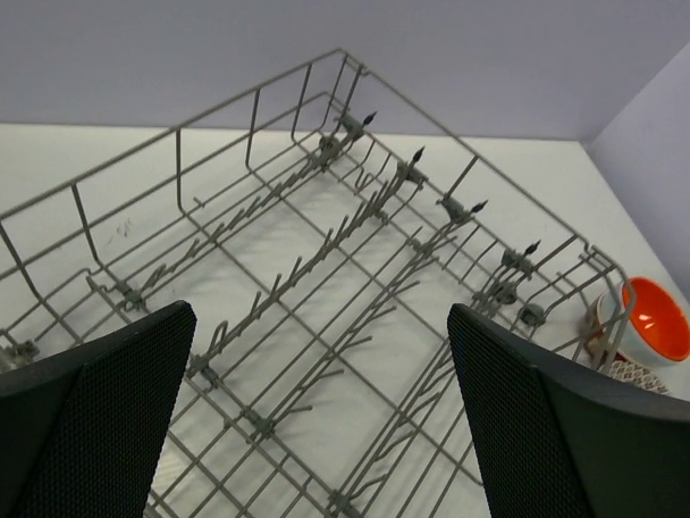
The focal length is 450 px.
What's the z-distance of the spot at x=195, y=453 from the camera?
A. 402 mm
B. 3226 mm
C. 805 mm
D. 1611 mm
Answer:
A.
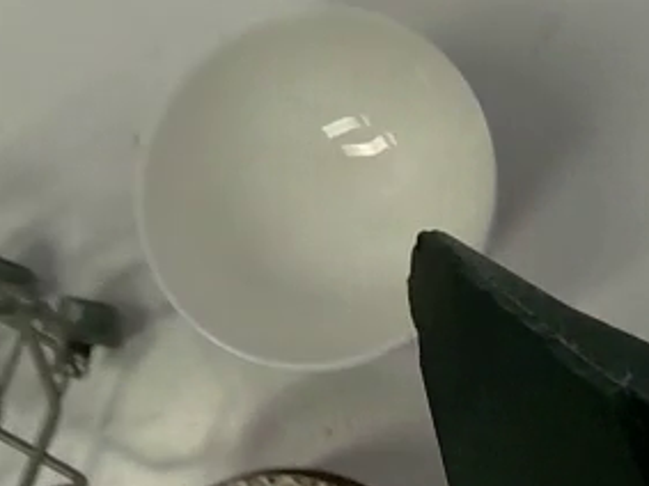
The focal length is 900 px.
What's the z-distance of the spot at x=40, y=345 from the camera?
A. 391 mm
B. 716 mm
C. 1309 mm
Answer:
A.
